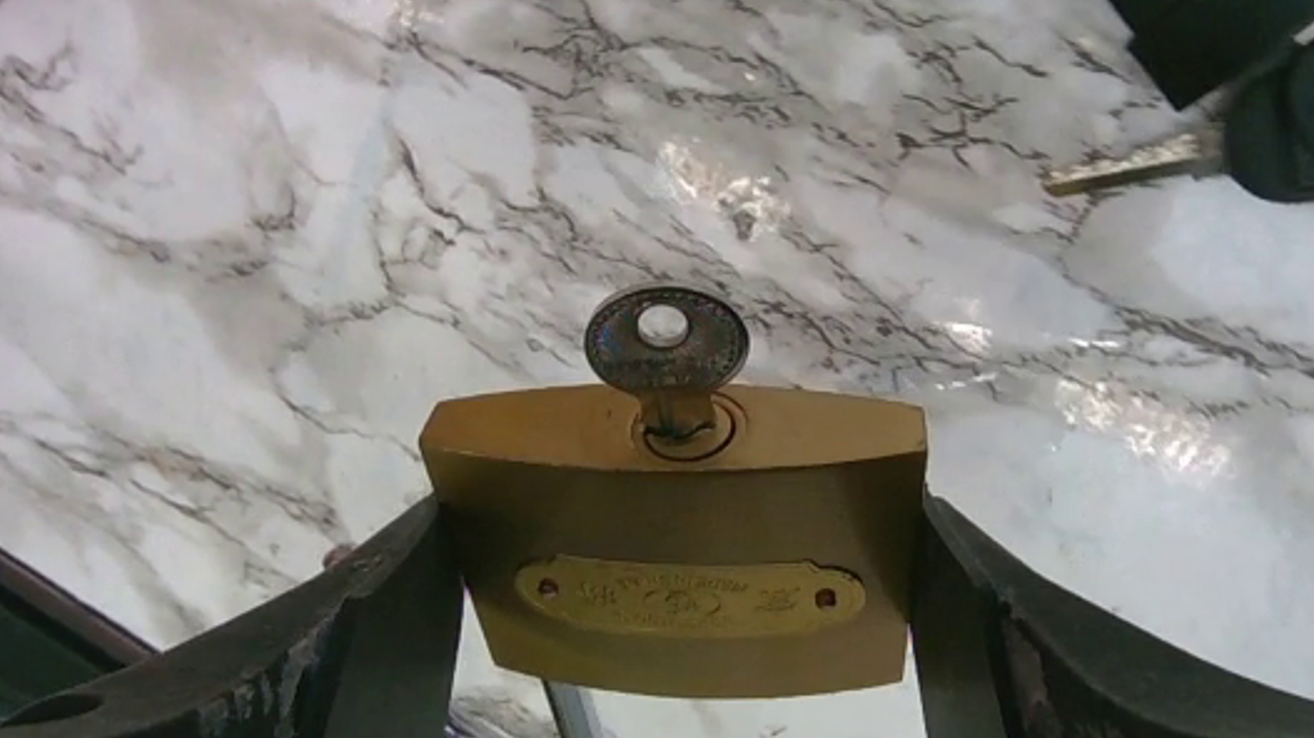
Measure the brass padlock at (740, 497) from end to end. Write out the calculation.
Real span: about 6.5 cm
Endpoints: (429, 469), (918, 513)
Span in pixels = sqrt((918 - 429)^2 + (513 - 469)^2) = 491 px
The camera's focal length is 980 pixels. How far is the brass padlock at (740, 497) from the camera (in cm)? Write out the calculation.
Depth = focal length * real span / span in pixels = 980 * 6.5 / 491 = 13.0 cm
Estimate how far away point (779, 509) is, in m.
0.124
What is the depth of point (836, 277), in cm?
23.2
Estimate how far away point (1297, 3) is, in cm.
15.8
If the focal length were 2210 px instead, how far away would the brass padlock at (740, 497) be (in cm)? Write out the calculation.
Depth = focal length * real span / span in pixels = 2210 * 6.5 / 491 = 29.3 cm
